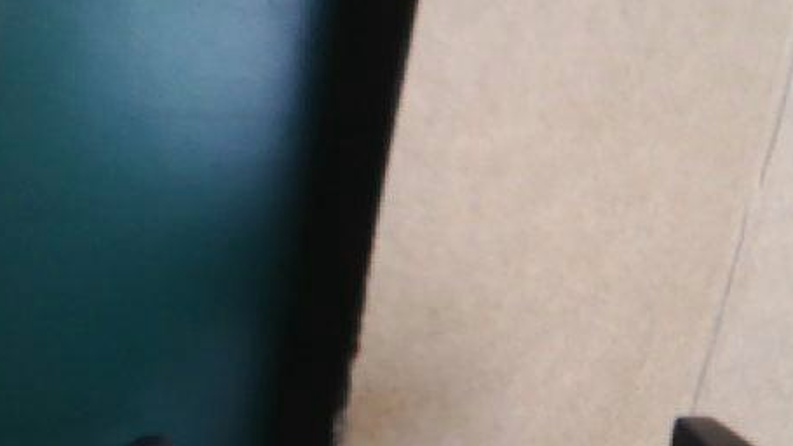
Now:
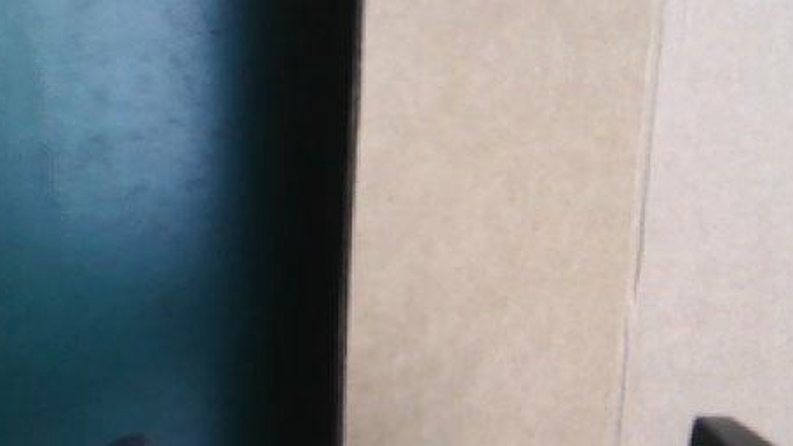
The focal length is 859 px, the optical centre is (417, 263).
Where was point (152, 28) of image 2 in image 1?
out of view
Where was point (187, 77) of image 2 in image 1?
out of view
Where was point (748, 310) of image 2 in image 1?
out of view
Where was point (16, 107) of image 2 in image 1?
out of view
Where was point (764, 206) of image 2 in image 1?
out of view
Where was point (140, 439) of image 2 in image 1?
on the gripper
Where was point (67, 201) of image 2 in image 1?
out of view
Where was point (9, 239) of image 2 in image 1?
out of view
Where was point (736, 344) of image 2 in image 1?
out of view
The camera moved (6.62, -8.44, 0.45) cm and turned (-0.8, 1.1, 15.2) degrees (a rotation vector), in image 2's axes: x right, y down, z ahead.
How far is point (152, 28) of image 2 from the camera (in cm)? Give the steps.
In image 1: out of view, so can't triangulate
Estimated depth ≈ 15.2 cm
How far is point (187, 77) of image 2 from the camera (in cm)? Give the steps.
In image 1: out of view, so can't triangulate
Estimated depth ≈ 15.6 cm
